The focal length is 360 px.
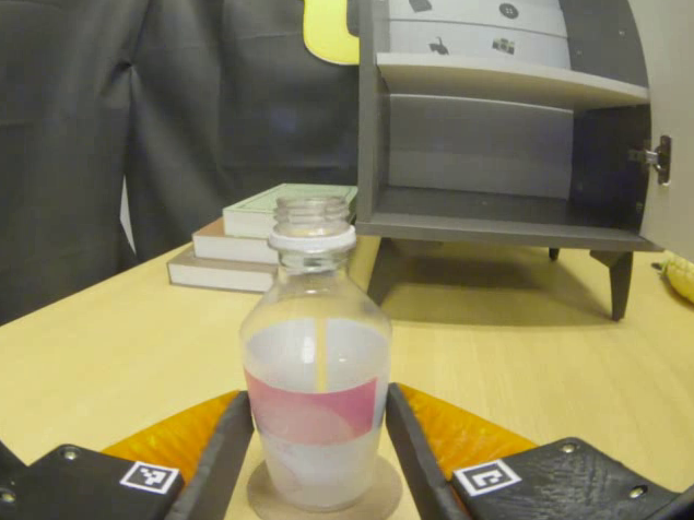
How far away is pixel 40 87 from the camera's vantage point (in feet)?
1.719

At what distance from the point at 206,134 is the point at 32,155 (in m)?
0.515

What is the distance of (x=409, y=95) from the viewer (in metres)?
0.548

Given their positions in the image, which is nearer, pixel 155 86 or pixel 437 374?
pixel 437 374

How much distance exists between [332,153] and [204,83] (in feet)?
1.486

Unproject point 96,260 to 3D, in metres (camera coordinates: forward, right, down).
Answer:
(0.830, -0.723, 0.025)

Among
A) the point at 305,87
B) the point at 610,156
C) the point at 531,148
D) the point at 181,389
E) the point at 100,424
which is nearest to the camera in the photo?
the point at 100,424

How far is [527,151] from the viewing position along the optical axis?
1.842 ft

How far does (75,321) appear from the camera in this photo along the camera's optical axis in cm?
37.3

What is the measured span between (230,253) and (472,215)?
361 mm

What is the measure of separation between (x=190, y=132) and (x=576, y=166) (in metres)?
0.992

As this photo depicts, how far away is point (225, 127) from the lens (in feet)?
2.862

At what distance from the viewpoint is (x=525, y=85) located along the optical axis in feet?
1.180

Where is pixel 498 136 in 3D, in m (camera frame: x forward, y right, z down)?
(0.557, 0.284, -0.246)

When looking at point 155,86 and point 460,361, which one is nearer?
point 460,361

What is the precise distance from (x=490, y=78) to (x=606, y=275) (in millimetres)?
495

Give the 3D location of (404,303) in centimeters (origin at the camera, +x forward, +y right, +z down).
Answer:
(49.4, 8.3, 7.1)

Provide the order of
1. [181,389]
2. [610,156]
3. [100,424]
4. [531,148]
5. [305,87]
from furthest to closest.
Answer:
[305,87], [531,148], [610,156], [181,389], [100,424]

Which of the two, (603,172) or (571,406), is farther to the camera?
(603,172)

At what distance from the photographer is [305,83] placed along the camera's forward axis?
798mm

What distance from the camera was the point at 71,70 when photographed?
23.15 inches

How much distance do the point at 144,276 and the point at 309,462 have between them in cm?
53.6

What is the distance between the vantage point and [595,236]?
34.4 centimetres
